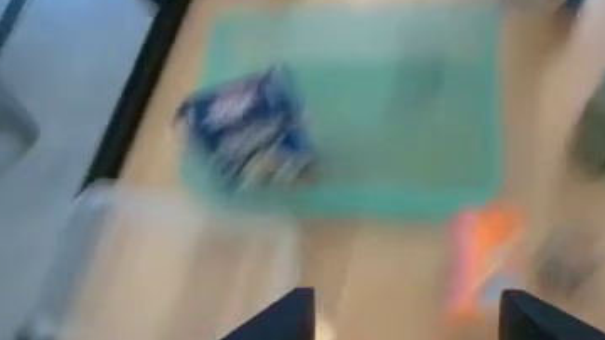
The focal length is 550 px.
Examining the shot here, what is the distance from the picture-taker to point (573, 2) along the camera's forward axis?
516 millimetres

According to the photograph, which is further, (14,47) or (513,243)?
(14,47)

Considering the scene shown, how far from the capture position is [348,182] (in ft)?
1.601

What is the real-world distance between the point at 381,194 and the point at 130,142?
25.6 centimetres

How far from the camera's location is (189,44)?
1.988 feet

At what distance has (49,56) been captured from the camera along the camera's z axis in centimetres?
190.1

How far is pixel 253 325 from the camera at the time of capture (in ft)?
0.280

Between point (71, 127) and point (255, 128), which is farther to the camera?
point (71, 127)

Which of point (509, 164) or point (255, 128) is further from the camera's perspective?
point (509, 164)

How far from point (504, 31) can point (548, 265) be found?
25.1cm

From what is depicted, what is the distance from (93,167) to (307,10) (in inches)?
10.51

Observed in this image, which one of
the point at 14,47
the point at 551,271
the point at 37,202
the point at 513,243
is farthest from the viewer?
the point at 14,47

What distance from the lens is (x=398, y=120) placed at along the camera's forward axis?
1.661 ft

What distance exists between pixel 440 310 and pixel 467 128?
0.553 feet

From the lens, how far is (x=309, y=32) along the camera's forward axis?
0.576 meters

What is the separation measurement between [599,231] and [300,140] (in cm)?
25.1

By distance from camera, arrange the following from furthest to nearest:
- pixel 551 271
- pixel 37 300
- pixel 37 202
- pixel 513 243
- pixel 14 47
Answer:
pixel 14 47 > pixel 37 202 > pixel 37 300 > pixel 551 271 > pixel 513 243

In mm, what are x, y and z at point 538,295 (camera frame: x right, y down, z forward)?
(185, 98, 406)

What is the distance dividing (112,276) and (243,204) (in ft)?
0.440

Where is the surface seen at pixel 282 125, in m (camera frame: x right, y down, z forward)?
(-0.014, -0.032, 0.412)

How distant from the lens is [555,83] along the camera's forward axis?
1.599ft

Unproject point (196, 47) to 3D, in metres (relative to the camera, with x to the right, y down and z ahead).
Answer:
(-0.110, -0.127, 0.601)

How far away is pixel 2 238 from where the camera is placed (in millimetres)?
1602
